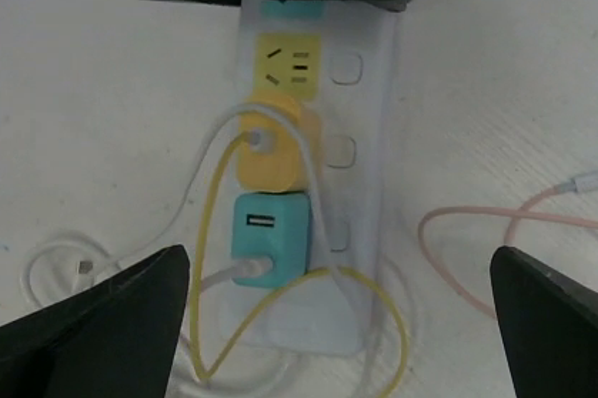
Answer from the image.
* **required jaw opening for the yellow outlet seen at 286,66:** 0.033 m
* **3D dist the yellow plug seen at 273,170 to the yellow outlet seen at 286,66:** 0.068 m
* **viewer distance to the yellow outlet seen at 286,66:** 0.283 m
